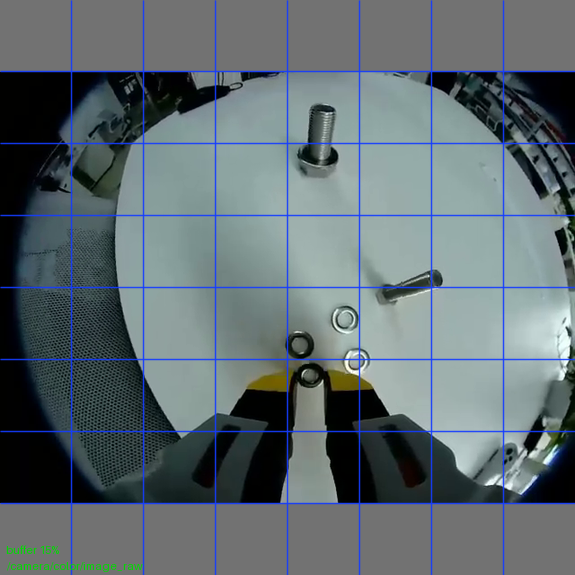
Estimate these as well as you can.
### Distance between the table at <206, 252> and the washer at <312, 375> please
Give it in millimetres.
123 millimetres.

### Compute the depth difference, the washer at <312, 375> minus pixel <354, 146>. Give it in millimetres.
-38 millimetres.

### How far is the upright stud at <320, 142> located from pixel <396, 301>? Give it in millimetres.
136 millimetres.

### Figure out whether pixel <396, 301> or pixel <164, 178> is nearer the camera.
Pixel <396, 301>.

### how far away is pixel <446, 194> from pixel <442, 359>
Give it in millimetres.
178 millimetres.

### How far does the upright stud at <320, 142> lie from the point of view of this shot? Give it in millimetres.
116 millimetres.

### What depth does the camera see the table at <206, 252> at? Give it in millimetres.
137 millimetres.

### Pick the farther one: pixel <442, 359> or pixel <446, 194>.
Pixel <446, 194>.

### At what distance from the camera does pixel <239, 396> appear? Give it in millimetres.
120 millimetres.

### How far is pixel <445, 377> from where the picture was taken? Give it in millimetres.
120 millimetres.

